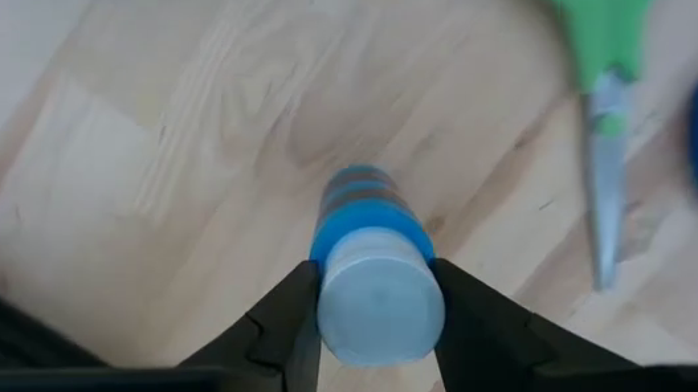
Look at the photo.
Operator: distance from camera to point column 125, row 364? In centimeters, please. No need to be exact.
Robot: 22 cm
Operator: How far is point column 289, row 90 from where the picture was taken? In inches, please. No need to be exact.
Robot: 7 in
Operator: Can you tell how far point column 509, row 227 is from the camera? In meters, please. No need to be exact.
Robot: 0.20 m
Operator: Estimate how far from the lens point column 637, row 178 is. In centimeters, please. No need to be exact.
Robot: 20 cm
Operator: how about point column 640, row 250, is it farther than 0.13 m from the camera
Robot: Yes
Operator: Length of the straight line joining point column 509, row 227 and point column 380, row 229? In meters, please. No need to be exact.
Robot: 0.12 m
